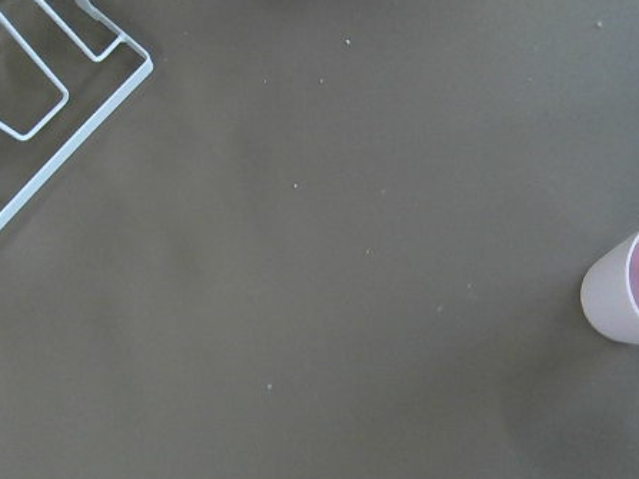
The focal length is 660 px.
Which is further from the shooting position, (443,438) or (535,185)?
(535,185)

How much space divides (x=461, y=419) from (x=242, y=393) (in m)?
0.139

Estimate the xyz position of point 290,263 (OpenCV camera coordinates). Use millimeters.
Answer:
(-19, 16, 437)

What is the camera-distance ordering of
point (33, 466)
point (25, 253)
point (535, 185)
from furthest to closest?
point (535, 185) → point (25, 253) → point (33, 466)

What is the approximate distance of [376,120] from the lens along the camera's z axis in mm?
460

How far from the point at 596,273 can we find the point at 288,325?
0.196 meters

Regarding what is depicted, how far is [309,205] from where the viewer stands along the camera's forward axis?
0.446 metres

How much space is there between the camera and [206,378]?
419 mm

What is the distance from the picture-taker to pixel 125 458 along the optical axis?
15.98 inches

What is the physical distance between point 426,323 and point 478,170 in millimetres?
111

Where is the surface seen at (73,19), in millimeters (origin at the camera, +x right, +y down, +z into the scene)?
(-173, -155, 465)

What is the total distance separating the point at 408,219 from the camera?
447mm

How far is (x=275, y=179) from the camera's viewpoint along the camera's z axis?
0.448 metres

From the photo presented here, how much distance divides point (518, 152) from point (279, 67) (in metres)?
0.174

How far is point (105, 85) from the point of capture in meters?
0.455

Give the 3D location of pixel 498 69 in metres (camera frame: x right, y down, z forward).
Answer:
(0.125, -0.119, 0.473)

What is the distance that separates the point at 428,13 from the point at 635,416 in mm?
304

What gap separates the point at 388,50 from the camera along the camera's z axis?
18.56 inches

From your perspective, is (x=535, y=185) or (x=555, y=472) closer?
(x=555, y=472)

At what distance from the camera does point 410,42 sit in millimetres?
474

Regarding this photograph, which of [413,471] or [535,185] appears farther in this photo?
[535,185]

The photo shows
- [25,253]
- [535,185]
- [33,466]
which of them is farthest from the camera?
[535,185]

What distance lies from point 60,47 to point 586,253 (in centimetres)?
38.5
